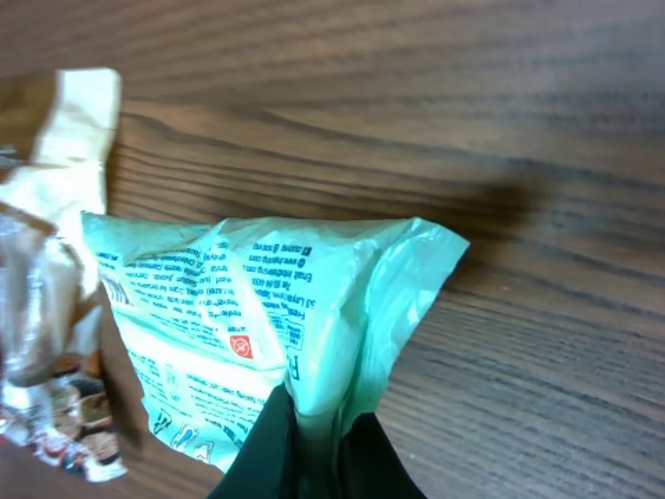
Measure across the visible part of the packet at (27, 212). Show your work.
Real size ≈ 21.3 cm
Endpoints: (26, 76), (31, 449)
Size in the image = √((31 - 26)² + (449 - 76)²) = 373 px
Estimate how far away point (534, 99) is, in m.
0.120
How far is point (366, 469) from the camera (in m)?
0.061
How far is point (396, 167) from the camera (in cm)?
14.3
